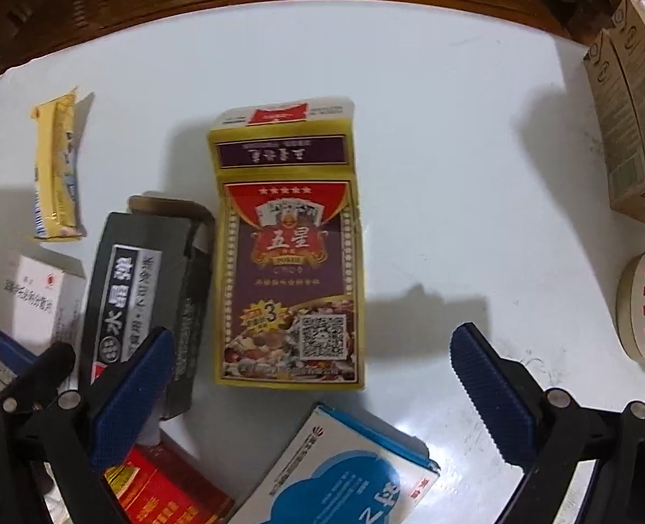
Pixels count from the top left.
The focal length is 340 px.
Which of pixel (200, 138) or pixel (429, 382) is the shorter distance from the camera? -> Pixel (429, 382).
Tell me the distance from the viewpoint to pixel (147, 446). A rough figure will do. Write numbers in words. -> One hundred twenty-two millimetres.
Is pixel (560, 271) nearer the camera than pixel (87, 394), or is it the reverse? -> Pixel (87, 394).
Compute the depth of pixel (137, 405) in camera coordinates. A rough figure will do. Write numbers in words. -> Seventy-nine millimetres.
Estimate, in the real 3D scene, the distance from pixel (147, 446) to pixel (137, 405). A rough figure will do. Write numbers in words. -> Sixty-eight millimetres.
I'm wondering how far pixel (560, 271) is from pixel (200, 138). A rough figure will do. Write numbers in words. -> Two hundred four millimetres.
